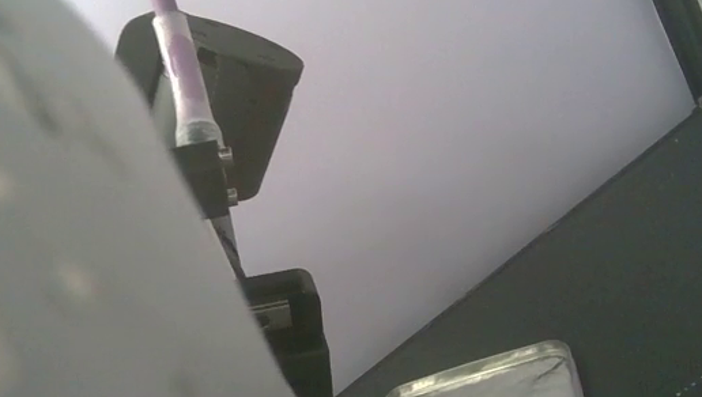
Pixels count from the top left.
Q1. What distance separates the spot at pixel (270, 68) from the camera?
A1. 21.4 cm

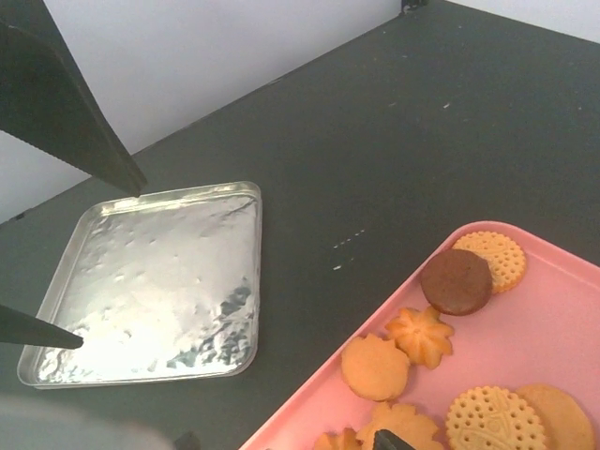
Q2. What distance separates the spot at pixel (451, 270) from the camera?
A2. 27.2 cm

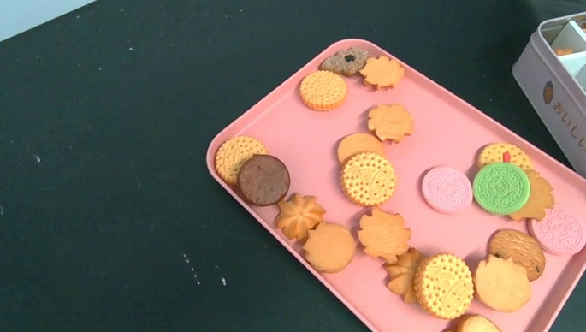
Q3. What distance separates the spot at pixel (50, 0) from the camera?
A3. 49.0 cm

